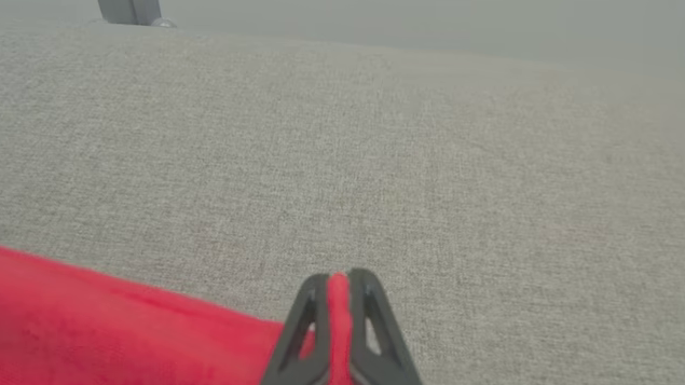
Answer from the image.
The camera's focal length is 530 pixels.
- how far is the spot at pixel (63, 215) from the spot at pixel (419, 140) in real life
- about 6.2 inches
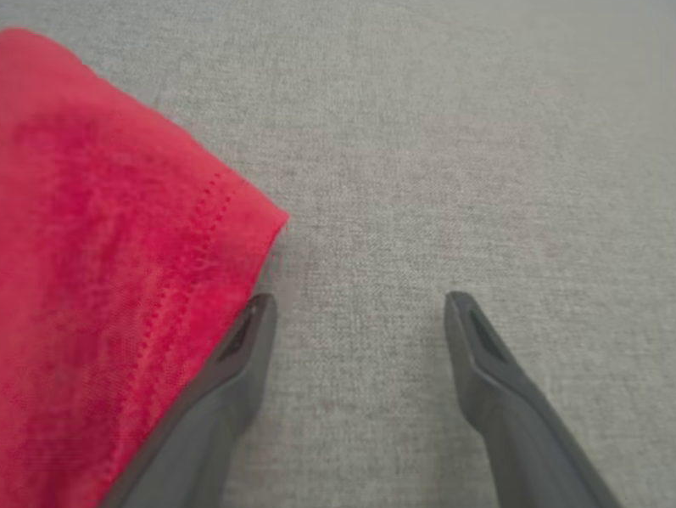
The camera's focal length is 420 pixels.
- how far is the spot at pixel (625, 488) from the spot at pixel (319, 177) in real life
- about 4.1 inches
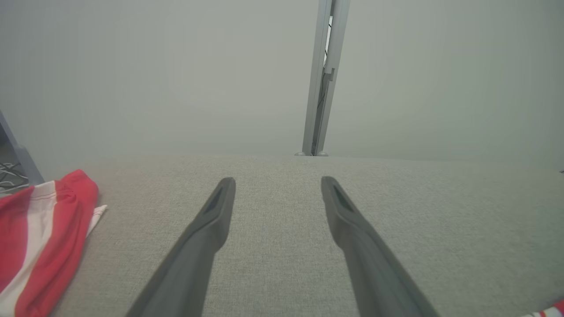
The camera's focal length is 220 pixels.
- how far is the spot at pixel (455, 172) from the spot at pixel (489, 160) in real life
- about 21.5 inches
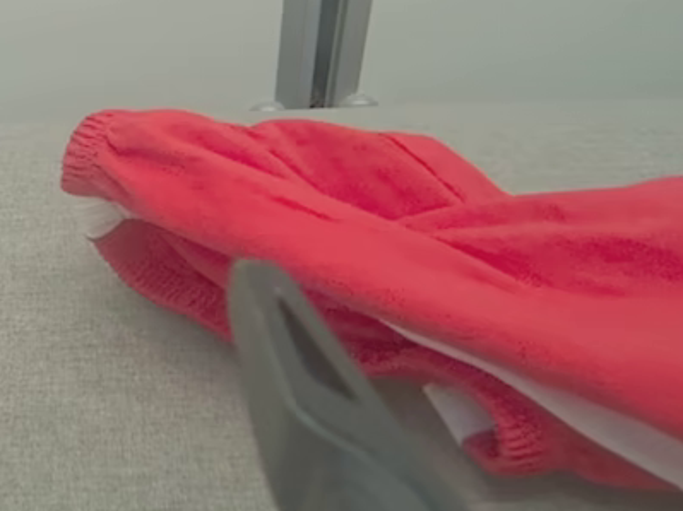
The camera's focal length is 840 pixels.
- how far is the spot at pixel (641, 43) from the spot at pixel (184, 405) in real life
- about 25.1 inches
